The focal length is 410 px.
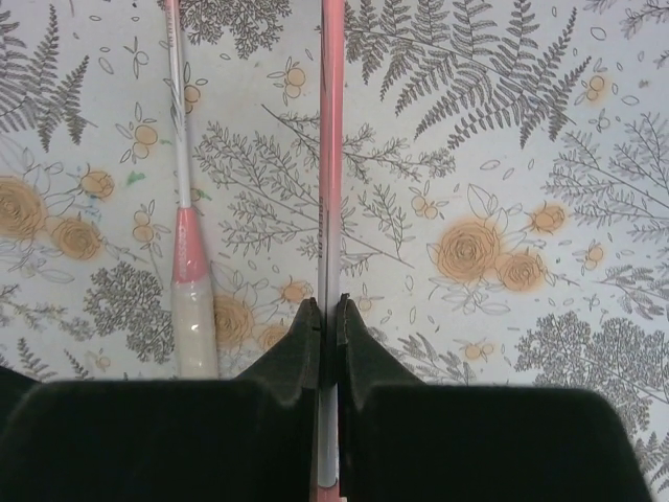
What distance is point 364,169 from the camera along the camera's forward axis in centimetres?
25.2

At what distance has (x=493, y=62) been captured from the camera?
0.772 feet

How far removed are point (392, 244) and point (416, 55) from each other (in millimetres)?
112

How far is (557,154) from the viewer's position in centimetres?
25.4

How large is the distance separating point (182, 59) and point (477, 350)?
0.269 m

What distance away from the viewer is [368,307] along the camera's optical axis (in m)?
0.282

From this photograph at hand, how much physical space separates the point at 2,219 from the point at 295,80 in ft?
0.658

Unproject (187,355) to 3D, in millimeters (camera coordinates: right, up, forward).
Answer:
(-94, -63, 261)

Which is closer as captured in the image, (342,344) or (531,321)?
(342,344)

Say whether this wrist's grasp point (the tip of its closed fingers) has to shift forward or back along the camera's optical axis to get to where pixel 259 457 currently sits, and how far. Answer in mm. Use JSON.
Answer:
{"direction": "back", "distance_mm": 108}

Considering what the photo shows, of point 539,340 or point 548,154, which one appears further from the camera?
point 539,340

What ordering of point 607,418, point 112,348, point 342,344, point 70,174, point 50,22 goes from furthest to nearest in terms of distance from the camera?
point 112,348 > point 70,174 > point 50,22 > point 342,344 > point 607,418

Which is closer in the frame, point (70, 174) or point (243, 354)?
point (70, 174)

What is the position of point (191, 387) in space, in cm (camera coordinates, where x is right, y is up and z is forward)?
(-1.2, -1.1, 3.4)

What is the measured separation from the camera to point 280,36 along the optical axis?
8.92 inches

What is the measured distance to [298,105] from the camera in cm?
23.9

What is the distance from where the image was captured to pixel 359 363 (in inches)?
3.42

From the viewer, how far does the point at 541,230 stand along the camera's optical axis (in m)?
0.269

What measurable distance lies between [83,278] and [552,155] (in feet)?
1.020

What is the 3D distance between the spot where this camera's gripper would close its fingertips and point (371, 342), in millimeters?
49

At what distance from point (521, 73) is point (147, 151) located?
0.737 ft

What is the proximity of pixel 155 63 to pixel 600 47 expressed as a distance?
0.836ft

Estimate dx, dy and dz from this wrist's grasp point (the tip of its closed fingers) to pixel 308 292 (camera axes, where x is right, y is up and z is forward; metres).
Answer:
(-0.016, -0.006, 0.128)

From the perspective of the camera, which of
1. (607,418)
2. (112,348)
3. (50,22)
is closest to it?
(607,418)

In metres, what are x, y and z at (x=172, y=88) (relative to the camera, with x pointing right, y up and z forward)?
(-0.092, 0.095, 0.231)

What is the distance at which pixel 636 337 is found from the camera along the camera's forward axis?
0.980ft

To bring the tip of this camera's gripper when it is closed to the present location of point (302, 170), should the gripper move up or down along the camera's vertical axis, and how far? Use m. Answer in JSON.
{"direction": "up", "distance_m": 0.071}
